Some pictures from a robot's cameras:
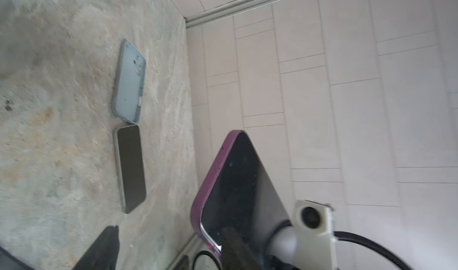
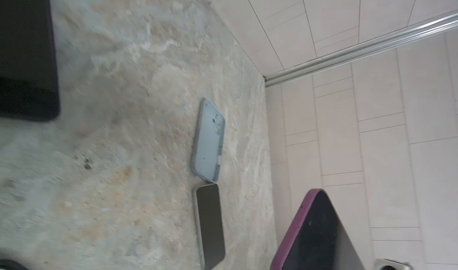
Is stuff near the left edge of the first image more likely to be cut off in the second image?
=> no
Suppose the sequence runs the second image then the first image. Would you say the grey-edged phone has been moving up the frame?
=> yes
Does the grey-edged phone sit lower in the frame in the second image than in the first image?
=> yes
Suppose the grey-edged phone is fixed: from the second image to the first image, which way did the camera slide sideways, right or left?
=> right
